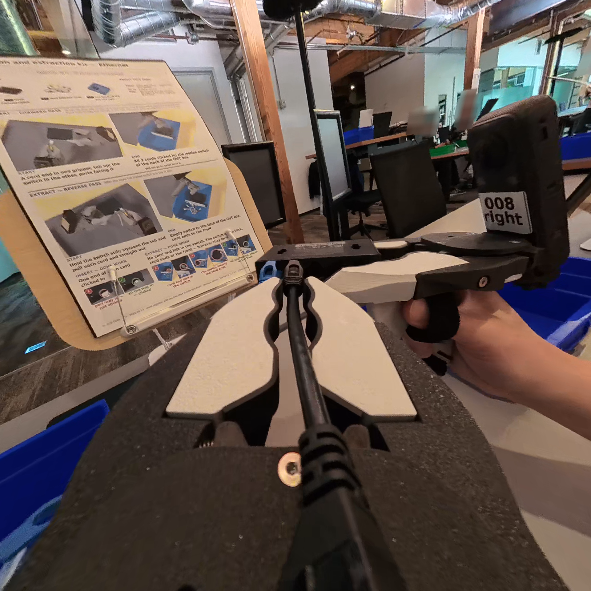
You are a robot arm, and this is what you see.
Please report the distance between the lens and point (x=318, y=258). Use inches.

Approx. 6.2 in

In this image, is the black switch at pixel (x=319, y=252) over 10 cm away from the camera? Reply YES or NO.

YES

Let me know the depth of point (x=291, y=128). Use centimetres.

Approx. 493.7 cm

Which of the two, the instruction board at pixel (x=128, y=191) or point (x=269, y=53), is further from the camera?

Point (x=269, y=53)

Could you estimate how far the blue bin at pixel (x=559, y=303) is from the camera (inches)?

Approx. 14.9 in

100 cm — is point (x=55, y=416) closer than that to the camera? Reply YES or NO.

YES

